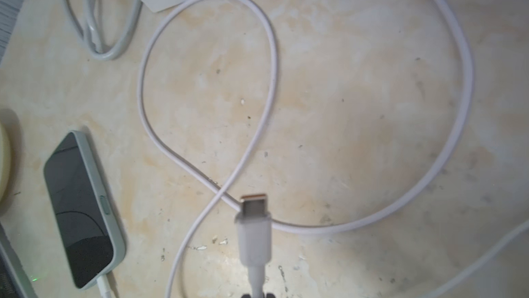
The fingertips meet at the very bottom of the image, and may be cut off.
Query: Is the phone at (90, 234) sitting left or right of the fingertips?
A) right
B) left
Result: B
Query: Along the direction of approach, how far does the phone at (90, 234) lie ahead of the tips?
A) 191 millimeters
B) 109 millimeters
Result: B
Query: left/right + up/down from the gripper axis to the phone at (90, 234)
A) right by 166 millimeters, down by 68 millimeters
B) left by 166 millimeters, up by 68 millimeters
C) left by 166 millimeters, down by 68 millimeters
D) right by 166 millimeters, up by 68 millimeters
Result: C
